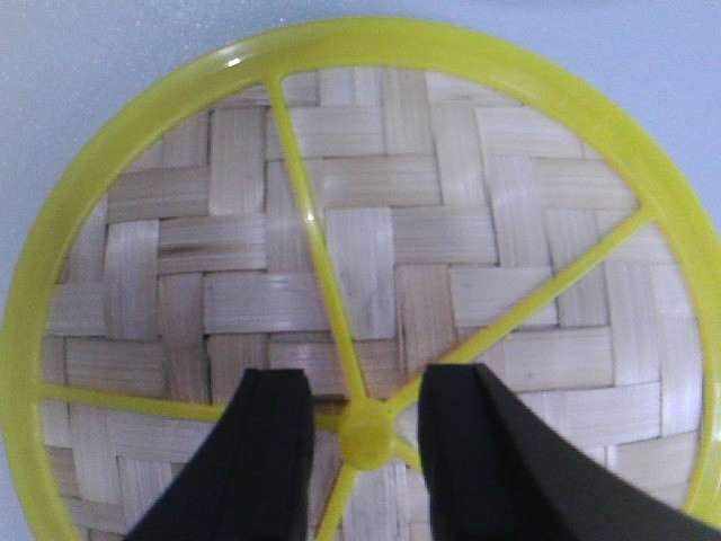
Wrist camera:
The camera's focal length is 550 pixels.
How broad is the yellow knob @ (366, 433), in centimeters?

1.3

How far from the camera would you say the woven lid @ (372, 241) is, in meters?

0.147

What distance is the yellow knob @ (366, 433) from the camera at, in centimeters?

13.6

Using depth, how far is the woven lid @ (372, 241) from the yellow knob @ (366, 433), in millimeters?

49

